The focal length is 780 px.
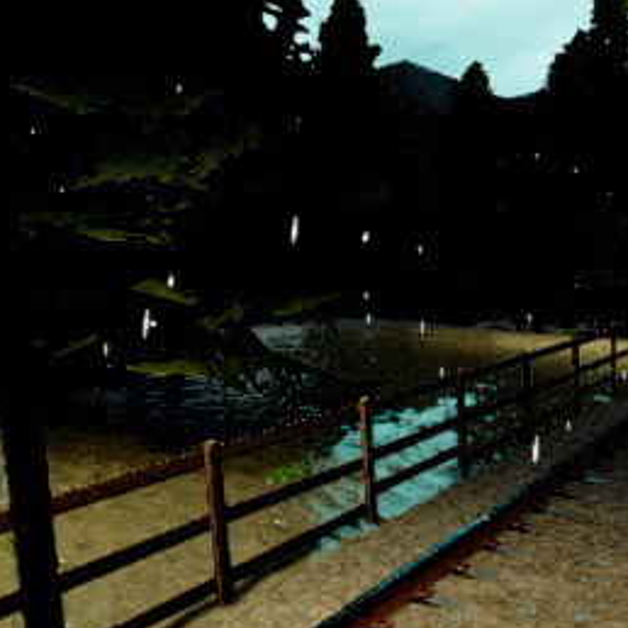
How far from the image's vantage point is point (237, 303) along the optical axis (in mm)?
10951

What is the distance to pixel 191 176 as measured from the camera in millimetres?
10777

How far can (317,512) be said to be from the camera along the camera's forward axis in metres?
8.61

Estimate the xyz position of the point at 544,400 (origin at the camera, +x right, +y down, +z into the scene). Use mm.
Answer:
(4213, 1744, 15608)

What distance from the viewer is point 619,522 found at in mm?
8003

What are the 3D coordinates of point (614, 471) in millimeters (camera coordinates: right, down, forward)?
(3546, 1975, 10046)

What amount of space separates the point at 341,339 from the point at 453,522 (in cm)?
1525

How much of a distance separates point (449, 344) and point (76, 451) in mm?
14904

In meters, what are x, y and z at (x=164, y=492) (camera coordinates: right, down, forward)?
(-1.75, 2.09, 8.68)

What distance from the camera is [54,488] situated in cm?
849

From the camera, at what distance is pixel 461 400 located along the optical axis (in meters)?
10.8

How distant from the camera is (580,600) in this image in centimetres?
608

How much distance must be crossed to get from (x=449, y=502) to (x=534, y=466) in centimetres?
190

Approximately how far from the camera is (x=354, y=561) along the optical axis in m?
7.26

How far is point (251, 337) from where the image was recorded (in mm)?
12089
